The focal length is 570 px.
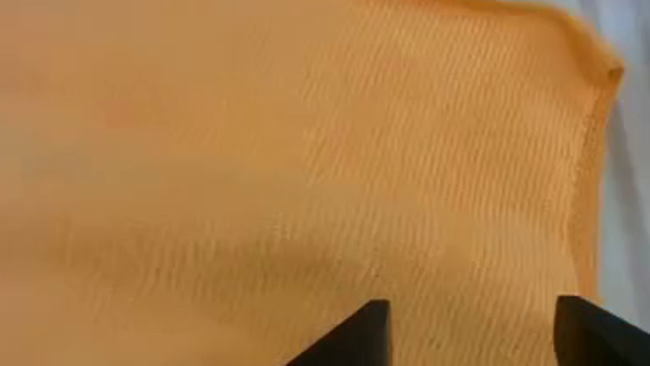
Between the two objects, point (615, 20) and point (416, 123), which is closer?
point (416, 123)

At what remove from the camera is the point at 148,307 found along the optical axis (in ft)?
0.42

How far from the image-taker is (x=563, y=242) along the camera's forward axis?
0.499 feet

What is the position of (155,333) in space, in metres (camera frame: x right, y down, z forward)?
(-0.036, 0.032, 0.126)

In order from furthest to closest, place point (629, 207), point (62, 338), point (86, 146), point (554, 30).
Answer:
point (554, 30) → point (629, 207) → point (86, 146) → point (62, 338)

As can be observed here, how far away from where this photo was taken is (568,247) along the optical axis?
5.98 inches

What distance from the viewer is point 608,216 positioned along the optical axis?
0.533ft

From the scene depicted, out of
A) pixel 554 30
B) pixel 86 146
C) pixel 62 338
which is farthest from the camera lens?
pixel 554 30

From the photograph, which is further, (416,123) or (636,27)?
(636,27)

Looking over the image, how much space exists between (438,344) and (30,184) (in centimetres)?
9.9

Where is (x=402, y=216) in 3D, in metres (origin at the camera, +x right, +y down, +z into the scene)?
(0.020, 0.009, 0.146)

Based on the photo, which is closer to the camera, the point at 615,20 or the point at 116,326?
the point at 116,326

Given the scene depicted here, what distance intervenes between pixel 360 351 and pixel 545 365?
7.5 cm

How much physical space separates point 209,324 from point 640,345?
0.292ft

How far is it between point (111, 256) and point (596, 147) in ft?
0.47

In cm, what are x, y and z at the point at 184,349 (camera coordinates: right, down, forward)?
(-2.9, 3.6, 12.5)

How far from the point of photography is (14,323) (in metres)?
0.12

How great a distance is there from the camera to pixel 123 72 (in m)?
0.16

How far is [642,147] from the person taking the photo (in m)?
0.18

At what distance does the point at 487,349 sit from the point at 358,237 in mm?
42

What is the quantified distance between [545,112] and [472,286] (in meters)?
0.07

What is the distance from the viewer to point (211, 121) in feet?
0.51

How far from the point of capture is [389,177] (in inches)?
6.01
